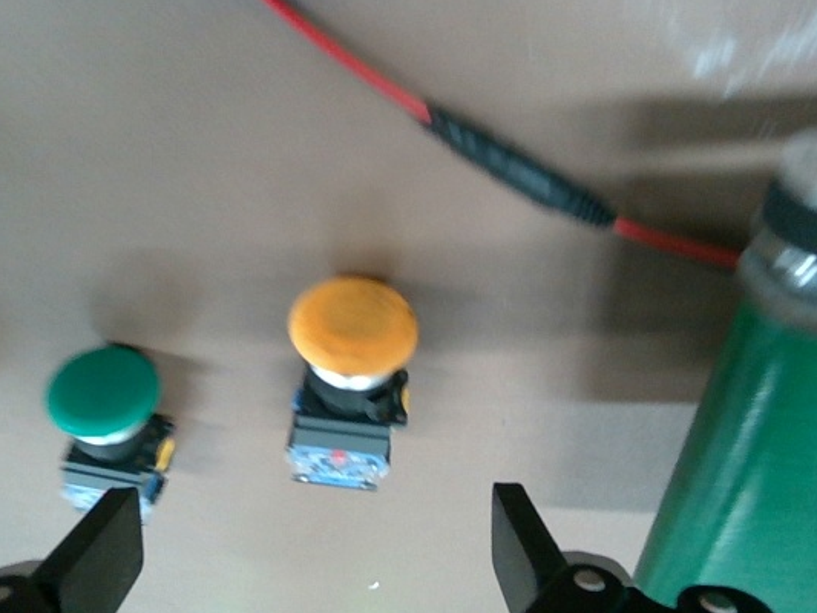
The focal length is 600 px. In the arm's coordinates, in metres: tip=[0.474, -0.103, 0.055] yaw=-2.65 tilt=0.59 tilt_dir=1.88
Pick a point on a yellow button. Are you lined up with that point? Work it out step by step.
Yellow button: pixel (350, 327)
Where the gripper would land: (336, 401)
Error right in the picture ≈ 0.004 m
Error up in the picture ≈ 0.026 m
Picture right, in the arm's axes = (cos(yaw), sin(yaw)) = (cos(-2.65), sin(-2.65)) = (-0.882, -0.472)
Picture up, in the arm's axes = (-sin(yaw), cos(yaw)) = (0.472, -0.882)
Move = error right · picture right + error up · picture up = 0.004 · (-0.882, -0.472) + 0.026 · (0.472, -0.882) = (0.009, -0.025) m
Target = tip + move = (0.474, -0.103) + (0.009, -0.025) = (0.483, -0.128) m
Length of the move = √(0.009² + (-0.025)²) = 0.027 m
Lined up (within 0.02 m)? 0.027 ≥ 0.02, so no
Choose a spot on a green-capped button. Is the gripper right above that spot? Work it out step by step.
Green-capped button: pixel (104, 390)
Where the gripper would land: (336, 401)
Error right in the picture ≈ -0.087 m
Error up in the picture ≈ -0.014 m
Picture right, in the arm's axes = (cos(yaw), sin(yaw)) = (cos(-2.65), sin(-2.65)) = (-0.882, -0.472)
Picture up, in the arm's axes = (-sin(yaw), cos(yaw)) = (0.472, -0.882)
Move = error right · picture right + error up · picture up = -0.087 · (-0.882, -0.472) + (-0.014) · (0.472, -0.882) = (0.070, 0.053) m
Target = tip + move = (0.474, -0.103) + (0.070, 0.053) = (0.544, -0.050) m
Length of the move = √(0.070² + 0.053²) = 0.088 m
Lined up (within 0.02 m)? 0.088 ≥ 0.02, so no
